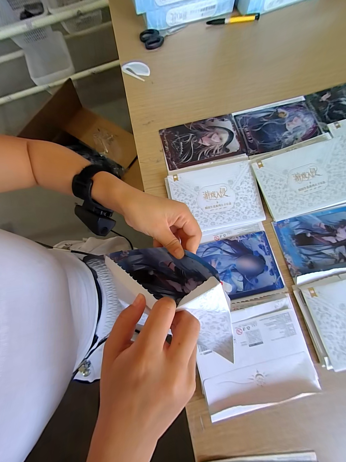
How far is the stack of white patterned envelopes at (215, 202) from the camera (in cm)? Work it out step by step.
Opposite edges: (167, 196), (253, 174)
True span ≈ 18.1 cm
Apparent span = sqrt((253 - 167)^2 + (196 - 174)^2) = 89 px
Focal length ≈ 170 px
Distance = focal length * true span / apparent span = 170 * 18.1 / 89 = 34.6 cm
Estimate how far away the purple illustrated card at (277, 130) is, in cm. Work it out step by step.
Opposite edges: (242, 136), (315, 116)
True span ≈ 17.0 cm
Apparent span = sqrt((315 - 242)^2 + (136 - 116)^2) = 76 px
Distance = focal length * true span / apparent span = 170 * 17.0 / 76 = 38.0 cm
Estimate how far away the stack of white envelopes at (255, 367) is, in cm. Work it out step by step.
Opposite edges: (199, 375), (305, 343)
True span ≈ 18.5 cm
Apparent span = sqrt((305 - 199)^2 + (375 - 343)^2) = 111 px
Distance = focal length * true span / apparent span = 170 * 18.5 / 111 = 28.3 cm
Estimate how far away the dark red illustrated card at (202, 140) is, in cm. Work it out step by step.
Opposite edges: (163, 151), (239, 133)
True span ≈ 17.6 cm
Apparent span = sqrt((239 - 163)^2 + (151 - 133)^2) = 78 px
Distance = focal length * true span / apparent span = 170 * 17.6 / 78 = 38.4 cm
